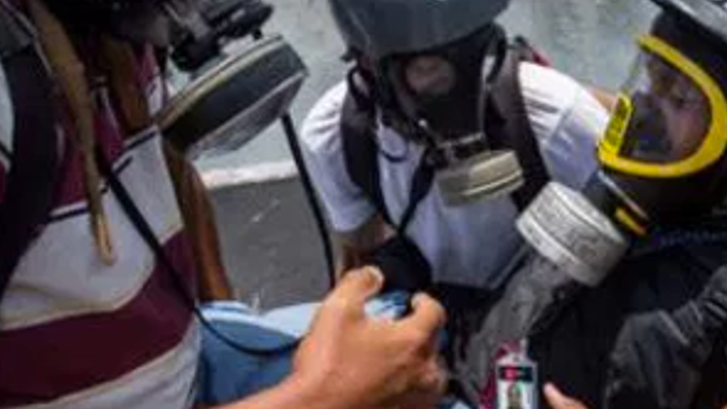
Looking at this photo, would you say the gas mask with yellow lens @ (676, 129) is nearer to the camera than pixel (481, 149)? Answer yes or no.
Yes
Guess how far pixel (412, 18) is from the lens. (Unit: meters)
Around 1.579 meters
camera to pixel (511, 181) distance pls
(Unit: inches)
Around 57.3 inches
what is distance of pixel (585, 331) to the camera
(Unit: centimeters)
Around 105.8 centimeters
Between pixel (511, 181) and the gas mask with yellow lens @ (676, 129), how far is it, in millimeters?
Around 429 millimeters
